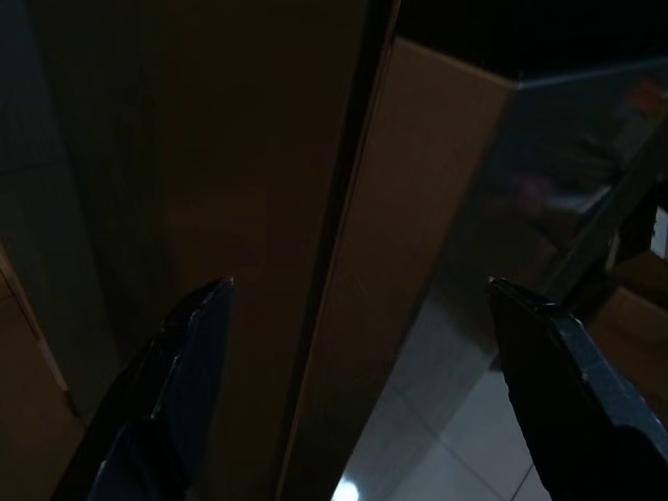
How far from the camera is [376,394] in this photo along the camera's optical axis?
22.1 centimetres

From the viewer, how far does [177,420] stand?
0.234 ft

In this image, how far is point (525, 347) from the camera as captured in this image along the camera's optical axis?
8.8cm

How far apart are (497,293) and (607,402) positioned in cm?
3.9

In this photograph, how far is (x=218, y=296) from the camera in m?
0.10

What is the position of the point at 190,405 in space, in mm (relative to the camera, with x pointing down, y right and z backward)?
(29, -28, -77)

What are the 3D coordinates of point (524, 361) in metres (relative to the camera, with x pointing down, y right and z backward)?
(0.023, 0.038, -0.088)

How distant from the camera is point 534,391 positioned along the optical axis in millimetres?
83

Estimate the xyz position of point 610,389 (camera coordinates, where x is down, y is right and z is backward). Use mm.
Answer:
(22, 42, -67)

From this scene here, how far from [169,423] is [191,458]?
1.4 centimetres

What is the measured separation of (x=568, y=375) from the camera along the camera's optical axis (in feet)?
0.23

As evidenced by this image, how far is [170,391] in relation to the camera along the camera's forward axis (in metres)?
0.07

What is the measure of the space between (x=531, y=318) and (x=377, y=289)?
0.352 feet

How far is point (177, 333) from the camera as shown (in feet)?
0.26

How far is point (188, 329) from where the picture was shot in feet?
0.26
